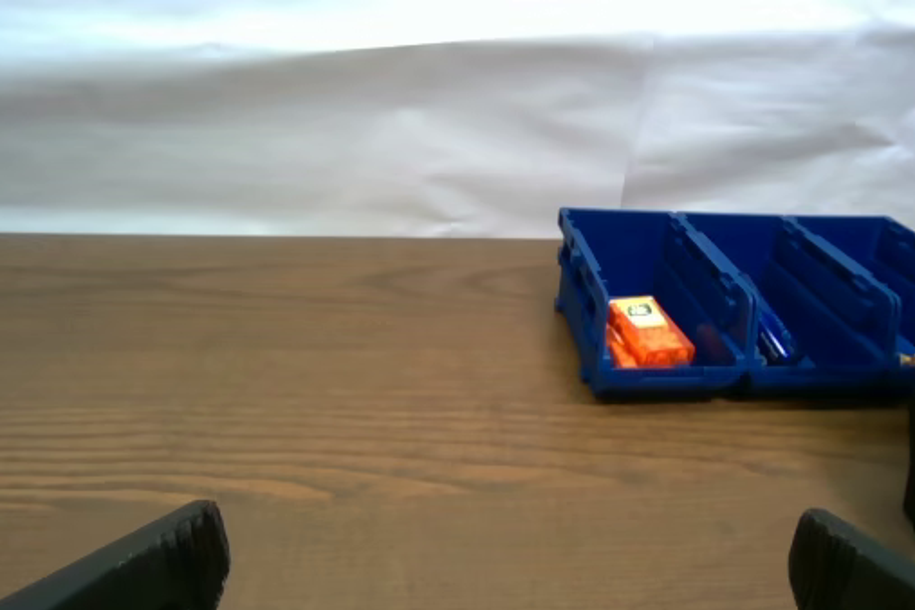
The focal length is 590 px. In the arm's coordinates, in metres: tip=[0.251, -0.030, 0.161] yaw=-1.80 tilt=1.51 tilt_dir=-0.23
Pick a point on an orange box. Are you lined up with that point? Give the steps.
Orange box: pixel (659, 345)
Going straight down, the gripper lands: below the image
Offset right in the image ≈ 0.099 m
Offset up in the image ≈ 0.267 m
Image right, in the arm's axes = (cos(yaw), sin(yaw)) = (cos(-1.80), sin(-1.80)) = (-0.227, -0.974)
Image up, in the arm's axes = (-sin(yaw), cos(yaw)) = (0.974, -0.227)
Move = offset right · image right + offset up · image up = 0.099 · (-0.227, -0.974) + 0.267 · (0.974, -0.227) = (0.238, -0.157) m
Target = tip + move = (0.251, -0.030) + (0.238, -0.157) = (0.489, -0.187) m
Distance to move = √(0.238² + (-0.157)²) = 0.285 m
Lined up (within 0.02 m)? 0.285 ≥ 0.02, so no
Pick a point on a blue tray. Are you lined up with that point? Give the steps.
Blue tray: pixel (840, 273)
Going straight down, the gripper lands: below the image
Offset right in the image ≈ 0.235 m
Offset up in the image ≈ 0.335 m
Image right, in the arm's axes = (cos(yaw), sin(yaw)) = (cos(-1.80), sin(-1.80)) = (-0.227, -0.974)
Image up, in the arm's axes = (-sin(yaw), cos(yaw)) = (0.974, -0.227)
Move = offset right · image right + offset up · image up = 0.235 · (-0.227, -0.974) + 0.335 · (0.974, -0.227) = (0.273, -0.305) m
Target = tip + move = (0.251, -0.030) + (0.273, -0.305) = (0.524, -0.335) m
Distance to move = √(0.273² + (-0.305)²) = 0.409 m
Lined up (within 0.02 m)? 0.409 ≥ 0.02, so no
